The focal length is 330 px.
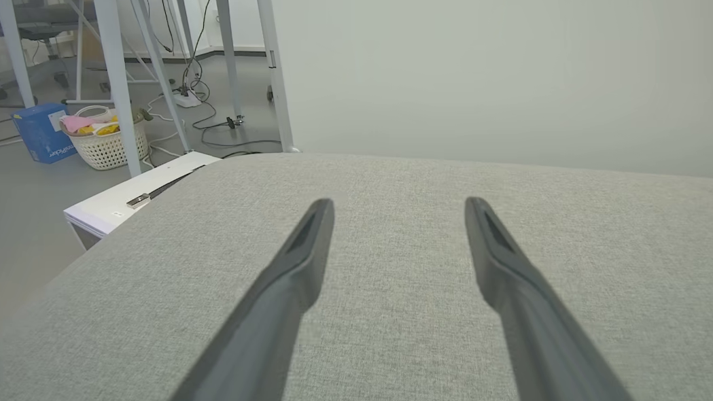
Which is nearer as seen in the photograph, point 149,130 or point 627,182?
point 627,182

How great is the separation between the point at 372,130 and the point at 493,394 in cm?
58.4

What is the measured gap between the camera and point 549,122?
0.601 m

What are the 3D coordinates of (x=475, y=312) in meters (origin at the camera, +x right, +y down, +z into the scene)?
(0.087, 0.082, 0.239)

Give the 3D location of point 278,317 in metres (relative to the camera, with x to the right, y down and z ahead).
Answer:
(-0.016, 0.024, 0.070)

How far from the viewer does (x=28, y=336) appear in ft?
0.864

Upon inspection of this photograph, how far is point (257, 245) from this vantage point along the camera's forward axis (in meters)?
0.321

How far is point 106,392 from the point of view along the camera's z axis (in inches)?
8.61

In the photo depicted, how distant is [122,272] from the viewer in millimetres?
312

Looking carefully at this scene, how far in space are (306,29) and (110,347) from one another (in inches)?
22.93

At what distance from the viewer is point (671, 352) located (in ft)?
0.651

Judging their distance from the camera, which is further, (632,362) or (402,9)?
(402,9)

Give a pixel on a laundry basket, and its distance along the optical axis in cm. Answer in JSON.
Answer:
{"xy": [107, 147], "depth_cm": 127.4}

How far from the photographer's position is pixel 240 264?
0.302m

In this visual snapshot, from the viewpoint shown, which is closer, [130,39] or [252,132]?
[252,132]

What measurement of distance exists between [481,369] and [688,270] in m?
0.210

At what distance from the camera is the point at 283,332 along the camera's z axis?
2.77 inches

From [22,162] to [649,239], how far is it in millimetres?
2128
